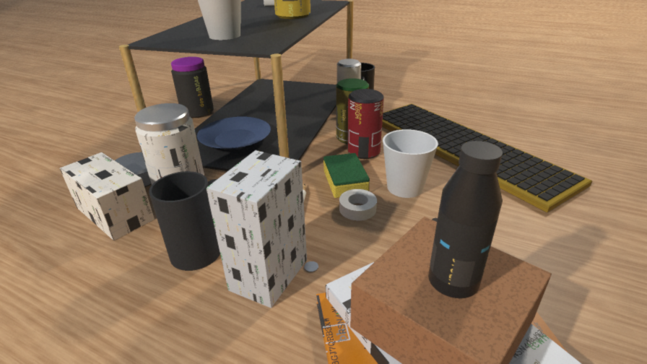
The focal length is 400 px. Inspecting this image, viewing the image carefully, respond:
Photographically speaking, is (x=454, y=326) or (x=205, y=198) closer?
(x=454, y=326)

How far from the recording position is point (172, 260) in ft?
1.801

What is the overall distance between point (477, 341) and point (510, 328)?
0.033 m

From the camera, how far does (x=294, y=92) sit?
1.100 meters

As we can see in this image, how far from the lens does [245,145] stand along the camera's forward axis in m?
0.799

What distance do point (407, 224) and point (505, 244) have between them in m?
0.140

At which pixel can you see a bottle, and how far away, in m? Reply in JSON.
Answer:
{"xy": [466, 222], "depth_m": 0.322}

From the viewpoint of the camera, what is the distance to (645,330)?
17.92 inches

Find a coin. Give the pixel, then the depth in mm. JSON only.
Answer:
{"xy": [311, 266], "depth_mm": 547}

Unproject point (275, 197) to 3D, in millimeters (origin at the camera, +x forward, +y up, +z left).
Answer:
(438, -17, 52)

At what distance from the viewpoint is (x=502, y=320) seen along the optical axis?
13.65 inches

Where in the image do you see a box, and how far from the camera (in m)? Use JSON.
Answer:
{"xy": [260, 225], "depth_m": 0.423}

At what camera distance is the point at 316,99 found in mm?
1052

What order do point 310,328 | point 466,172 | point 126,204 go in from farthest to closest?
point 126,204 → point 310,328 → point 466,172

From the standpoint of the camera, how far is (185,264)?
0.542m

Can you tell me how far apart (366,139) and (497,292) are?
1.450 feet

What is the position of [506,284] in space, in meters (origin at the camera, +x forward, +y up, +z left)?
(0.380, -0.097, -0.172)

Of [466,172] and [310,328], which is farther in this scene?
[310,328]

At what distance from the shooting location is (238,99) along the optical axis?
1.064 m

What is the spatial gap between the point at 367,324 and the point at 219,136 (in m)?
0.595
